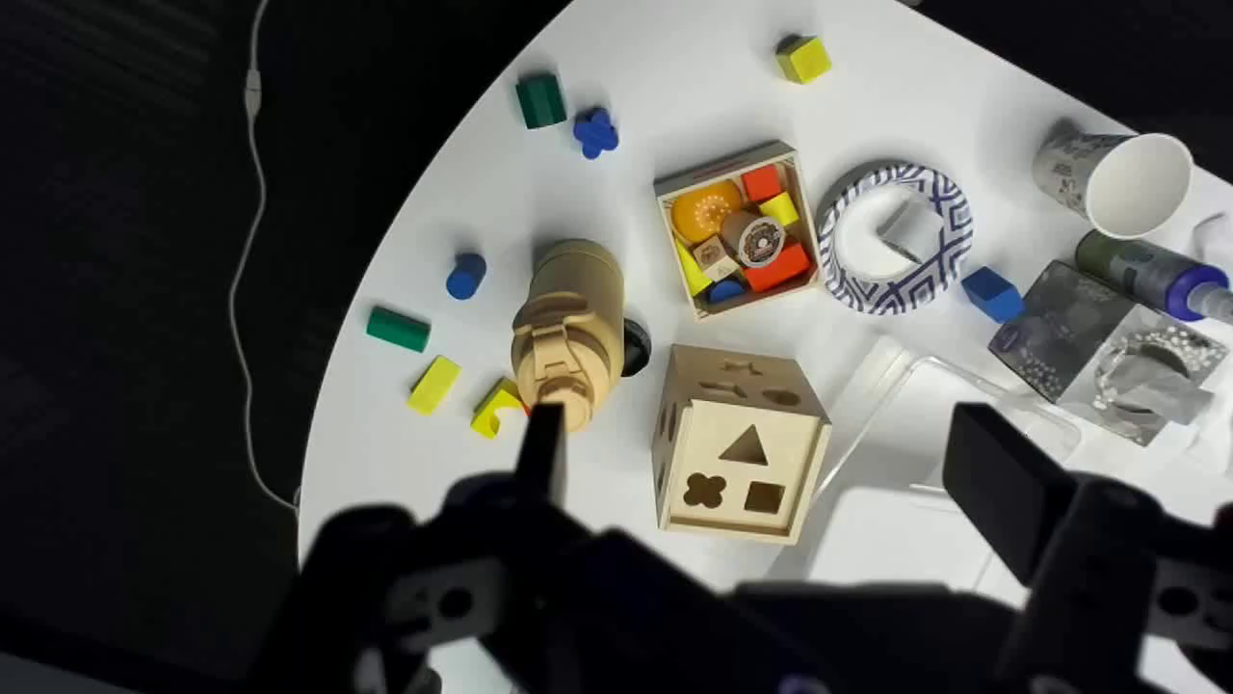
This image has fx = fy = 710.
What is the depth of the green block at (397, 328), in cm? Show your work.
Real span: about 6.2 cm
Endpoints: (369, 318), (427, 339)
Span in pixels = sqrt((427 - 369)^2 + (339 - 318)^2) = 62 px
Distance from the camera = focal length * real span / span in pixels = 710 * 6.2 / 62 = 71.0 cm
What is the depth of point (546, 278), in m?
0.631
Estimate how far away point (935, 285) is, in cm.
72.1
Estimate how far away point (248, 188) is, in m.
1.388
